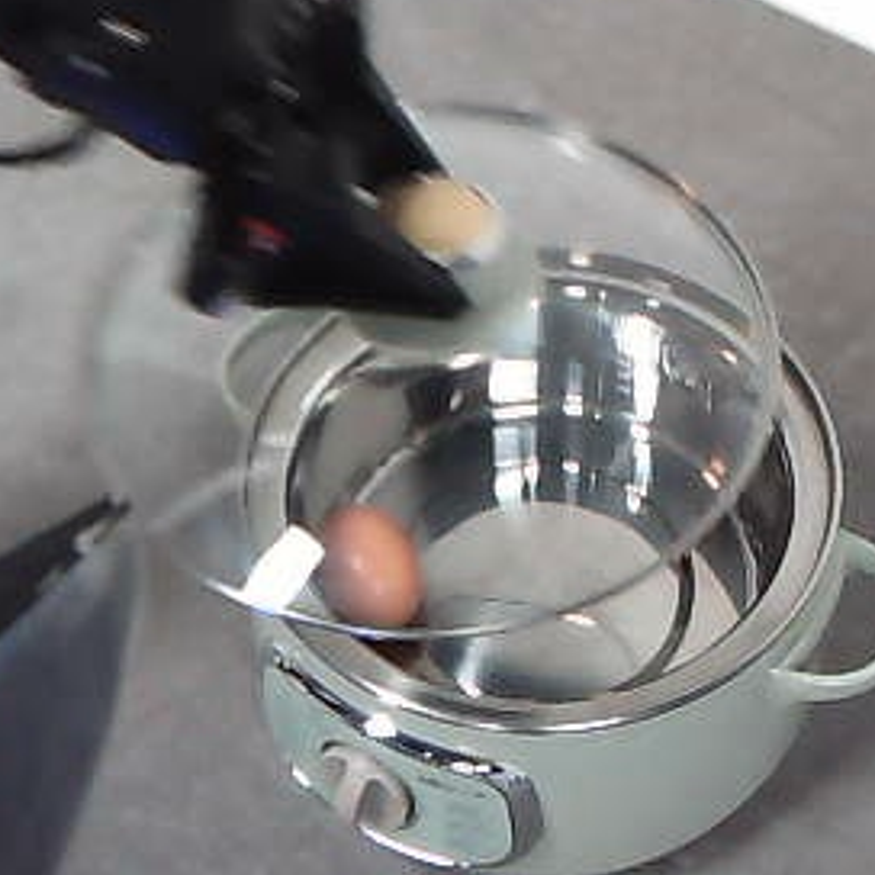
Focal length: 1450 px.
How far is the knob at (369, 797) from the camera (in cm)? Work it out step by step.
Physical size ≈ 3.9 cm
Opposite edges: (323, 751), (400, 828)
Size in the image = √((400 - 323)² + (828 - 751)²) = 109 px
Distance = focal length · physical size / size in the image = 1450 · 3.9 / 109 = 51.9 cm
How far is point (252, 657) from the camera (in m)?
0.655
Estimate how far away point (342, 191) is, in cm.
44.0
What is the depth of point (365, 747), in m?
0.507
